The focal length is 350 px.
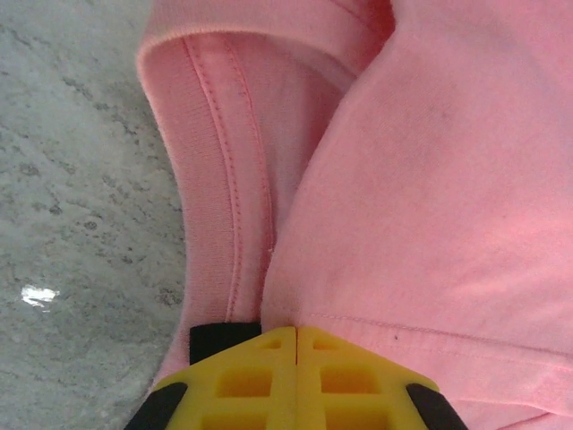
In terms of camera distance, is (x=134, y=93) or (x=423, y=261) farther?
(x=423, y=261)

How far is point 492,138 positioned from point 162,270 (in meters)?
0.098

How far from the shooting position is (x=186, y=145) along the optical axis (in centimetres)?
8.4

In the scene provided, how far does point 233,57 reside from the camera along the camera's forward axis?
0.082m

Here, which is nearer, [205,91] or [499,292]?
[205,91]

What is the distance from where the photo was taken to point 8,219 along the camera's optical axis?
0.080m

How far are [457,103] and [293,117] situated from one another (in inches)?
1.71

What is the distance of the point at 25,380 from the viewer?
0.090 m

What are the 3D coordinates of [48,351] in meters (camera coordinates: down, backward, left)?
(0.035, -0.090, 0.062)

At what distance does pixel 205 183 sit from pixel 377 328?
0.068 meters

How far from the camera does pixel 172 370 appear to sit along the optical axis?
0.323 ft

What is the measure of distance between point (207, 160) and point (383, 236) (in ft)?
0.174

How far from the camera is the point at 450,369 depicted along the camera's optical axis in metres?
0.122

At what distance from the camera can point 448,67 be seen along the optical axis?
0.088 m

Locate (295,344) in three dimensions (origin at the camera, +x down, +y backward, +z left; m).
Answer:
(0.029, -0.079, -0.001)

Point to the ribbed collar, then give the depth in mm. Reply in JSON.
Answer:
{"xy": [225, 179], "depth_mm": 88}

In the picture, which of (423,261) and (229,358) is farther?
(423,261)

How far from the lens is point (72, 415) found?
0.313 feet

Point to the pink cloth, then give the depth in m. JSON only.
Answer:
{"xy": [430, 179], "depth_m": 0.098}
